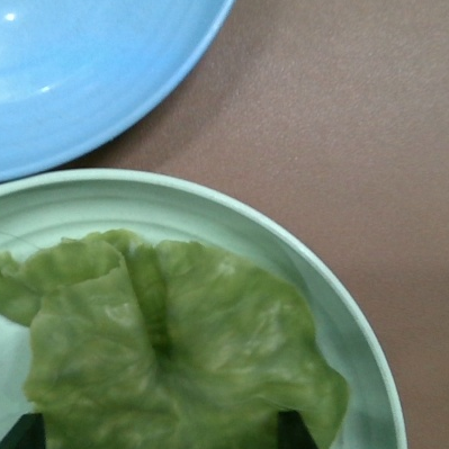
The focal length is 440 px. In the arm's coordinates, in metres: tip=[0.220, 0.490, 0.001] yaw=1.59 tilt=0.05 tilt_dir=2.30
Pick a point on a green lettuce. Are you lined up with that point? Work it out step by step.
Green lettuce: at (171, 348)
Spot straight below the gripper: (161, 421)
Gap right in the picture ≈ 0.004 m
Gap up in the picture ≈ 0.032 m
Picture right, in the arm's axes = (cos(yaw), sin(yaw)) = (cos(1.59), sin(1.59)) = (-0.019, 1.000)
Picture up, in the arm's axes = (-sin(yaw), cos(yaw)) = (-1.000, -0.019)
Move = gap right * picture right + gap up * picture up = 0.004 * (-0.019, 1.000) + 0.032 * (-1.000, -0.019) = (-0.032, 0.003) m
New position = tip + move = (0.220, 0.490) + (-0.032, 0.003) = (0.188, 0.493) m
Length of the move = sqrt((-0.032)^2 + 0.003^2) = 0.032 m
Lined up (within 0.02 m)? 0.032 >= 0.02, so no
